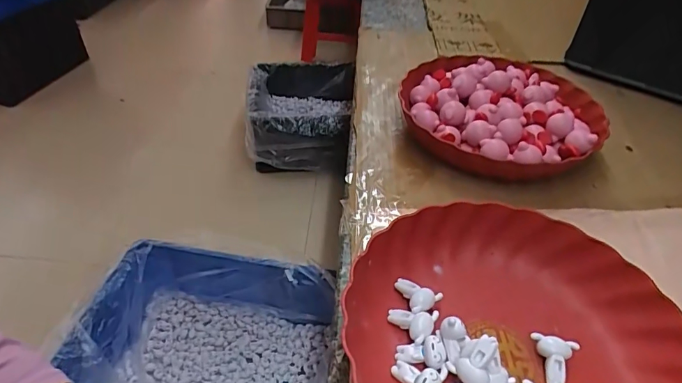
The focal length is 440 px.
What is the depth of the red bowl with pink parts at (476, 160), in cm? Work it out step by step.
Edge pixels: (398, 93), (607, 139)
Physical size ≈ 26.6 cm
Apparent size = √((607 − 398)² + (139 − 93)²) = 214 px
Distance = focal length × physical size / apparent size = 440 × 26.6 / 214 = 54.7 cm
